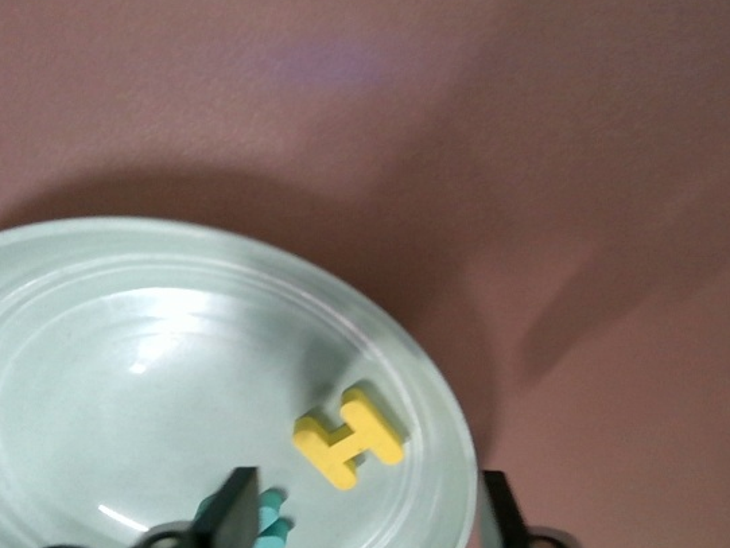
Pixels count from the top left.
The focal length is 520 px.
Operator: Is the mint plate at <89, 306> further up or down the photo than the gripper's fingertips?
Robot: up
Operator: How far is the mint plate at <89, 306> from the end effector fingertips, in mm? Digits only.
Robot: 109
